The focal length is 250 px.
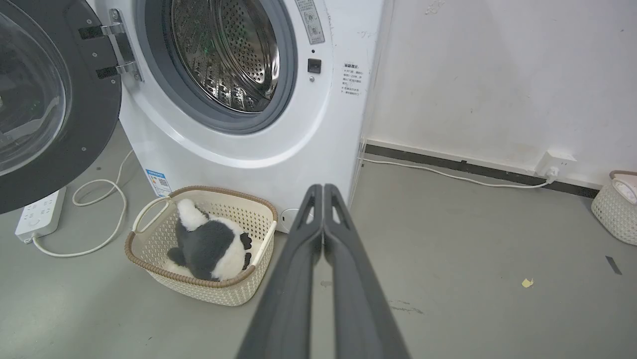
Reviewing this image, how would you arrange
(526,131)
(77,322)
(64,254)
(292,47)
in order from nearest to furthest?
(292,47) → (77,322) → (64,254) → (526,131)

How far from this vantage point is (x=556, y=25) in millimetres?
655

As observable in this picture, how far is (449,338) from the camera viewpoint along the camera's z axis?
1.743 ft

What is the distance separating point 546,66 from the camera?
2.360ft

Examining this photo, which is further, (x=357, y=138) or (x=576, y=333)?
(x=576, y=333)

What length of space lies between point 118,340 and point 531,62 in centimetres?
130.4

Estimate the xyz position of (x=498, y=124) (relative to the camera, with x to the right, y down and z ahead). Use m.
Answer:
(0.645, -0.187, 0.859)

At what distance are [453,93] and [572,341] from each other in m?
0.750

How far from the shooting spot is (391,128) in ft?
3.241

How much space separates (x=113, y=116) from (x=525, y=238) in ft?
3.824

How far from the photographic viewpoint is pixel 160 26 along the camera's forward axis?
1.623 feet

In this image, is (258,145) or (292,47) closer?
(292,47)

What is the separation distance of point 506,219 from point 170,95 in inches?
41.44

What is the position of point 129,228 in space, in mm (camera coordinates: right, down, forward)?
(-565, 153, 721)

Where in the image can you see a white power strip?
(39, 211)

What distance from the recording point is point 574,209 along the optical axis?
857mm

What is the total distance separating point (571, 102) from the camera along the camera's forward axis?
753mm

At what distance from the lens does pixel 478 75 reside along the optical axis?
2.589 ft
